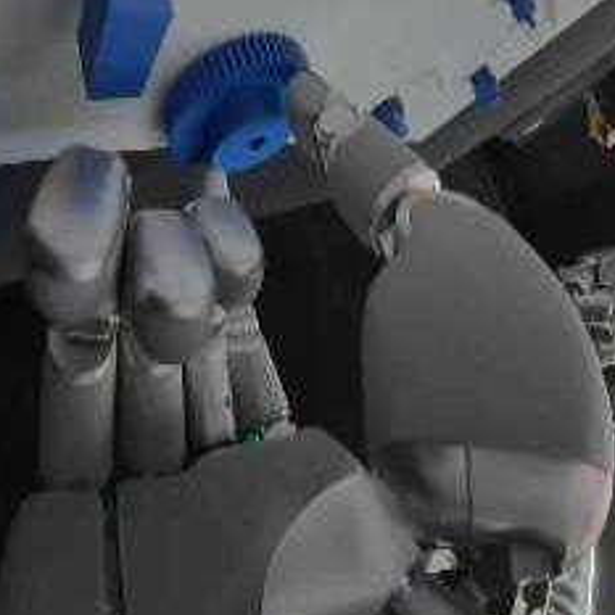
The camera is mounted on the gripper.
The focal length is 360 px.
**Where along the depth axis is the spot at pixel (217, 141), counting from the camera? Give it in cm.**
The estimated depth of the spot at pixel (217, 141) from the camera is 11.2 cm.

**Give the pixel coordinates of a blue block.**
(122, 6)

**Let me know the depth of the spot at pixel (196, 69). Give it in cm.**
The distance between the lens and the spot at pixel (196, 69) is 10.0 cm.

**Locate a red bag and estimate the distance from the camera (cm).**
I don't see a red bag.

